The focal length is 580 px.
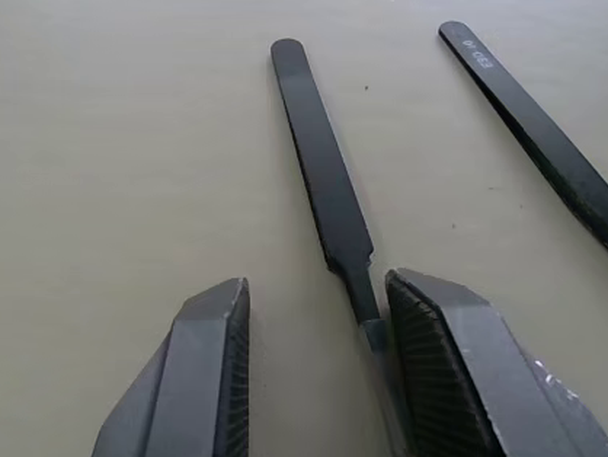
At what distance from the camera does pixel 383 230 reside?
117mm

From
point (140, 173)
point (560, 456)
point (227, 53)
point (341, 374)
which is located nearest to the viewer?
point (560, 456)

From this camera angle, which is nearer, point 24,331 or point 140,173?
point 24,331

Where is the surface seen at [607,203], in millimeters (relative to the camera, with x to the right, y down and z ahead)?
(62, -5, 120)

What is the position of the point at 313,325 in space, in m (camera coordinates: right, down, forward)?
(0.002, 0.017, 0.102)

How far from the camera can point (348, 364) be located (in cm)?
9.7

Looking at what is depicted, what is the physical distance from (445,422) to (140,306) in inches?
2.29

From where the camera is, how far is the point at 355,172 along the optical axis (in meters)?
0.129

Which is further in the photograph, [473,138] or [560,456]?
[473,138]

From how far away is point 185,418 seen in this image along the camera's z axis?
2.46 inches

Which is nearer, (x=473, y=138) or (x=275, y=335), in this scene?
(x=275, y=335)

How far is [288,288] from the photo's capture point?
107 millimetres

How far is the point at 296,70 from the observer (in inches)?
5.86

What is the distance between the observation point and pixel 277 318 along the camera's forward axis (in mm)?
103

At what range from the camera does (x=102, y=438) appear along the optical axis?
62mm

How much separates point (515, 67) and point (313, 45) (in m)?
0.055

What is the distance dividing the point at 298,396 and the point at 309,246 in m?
0.032

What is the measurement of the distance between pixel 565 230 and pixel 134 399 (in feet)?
0.304

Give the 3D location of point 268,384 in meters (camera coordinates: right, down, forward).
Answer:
(-0.006, 0.026, 0.094)

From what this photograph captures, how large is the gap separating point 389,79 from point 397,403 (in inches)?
3.56

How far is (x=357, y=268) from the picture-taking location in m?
0.107

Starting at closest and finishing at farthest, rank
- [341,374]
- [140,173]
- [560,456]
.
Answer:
[560,456] → [341,374] → [140,173]

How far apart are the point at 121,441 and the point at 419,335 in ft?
0.142
